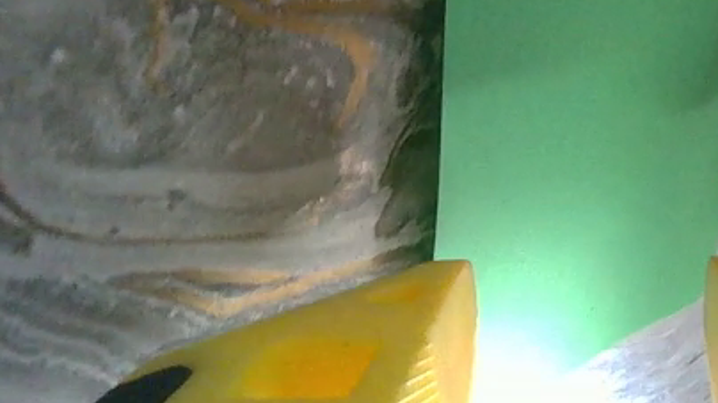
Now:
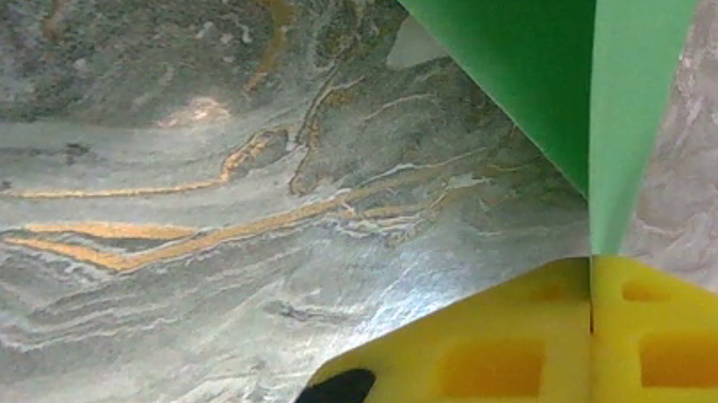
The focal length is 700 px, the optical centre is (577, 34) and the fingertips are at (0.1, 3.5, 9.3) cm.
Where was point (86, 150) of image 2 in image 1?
[185, 195]
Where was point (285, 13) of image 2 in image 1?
[365, 56]
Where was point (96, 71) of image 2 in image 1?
[193, 118]
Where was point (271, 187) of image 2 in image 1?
[357, 230]
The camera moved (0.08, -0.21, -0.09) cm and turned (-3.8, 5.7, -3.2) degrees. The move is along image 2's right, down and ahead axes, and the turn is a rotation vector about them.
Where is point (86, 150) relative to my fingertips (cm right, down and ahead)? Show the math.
Match in image 1: (185, 195)
Lens distortion: small, but the point shifts too little to triangulate reliably
Depth by eye ≈ 7.9 cm
Right of the camera = (x - centre x) * depth / focal length = (86 - 577) * 7.9 / 700 = -5.5 cm
Down from the camera = (y - centre y) * depth / focal length = (150 - 34) * 7.9 / 700 = 1.3 cm
From the fingertips = (right, down, depth) - fingertips = (-5.5, 1.3, 7.9) - (0.1, 3.5, 9.3) = (-5.6, -2.2, -1.4) cm
Between the fingers? no
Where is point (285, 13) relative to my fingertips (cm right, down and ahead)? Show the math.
Match in image 1: (365, 56)
Lens distortion: small
Corrected for the turn = (365, 56) rotated by (3.8, -5.7, 3.2) degrees = (287, -5)
Shift in y = -5 - 13 = -18 px
Pixels from centre = -5 - 34 = -39 px
Depth = (focal length * move down - pixels from centre * move ahead) / shift = (700 * (-0.21) - (-39) * (-0.09)) / (-18) = (-147 - 3.51) / (-18) = -150.51 / (-18) = 8.4 cm
Right of the camera = (x - centre x) * depth / focal length = (285 - 577) * 8.4 / 700 = -3.5 cm
Down from the camera = (y - centre y) * depth / focal length = (13 - 34) * 8.4 / 700 = -0.3 cm
From the fingertips = (right, down, depth) - fingertips = (-3.5, -0.3, 8.4) - (0.1, 3.5, 9.3) = (-3.6, -3.8, -0.9) cm
Between the fingers? no
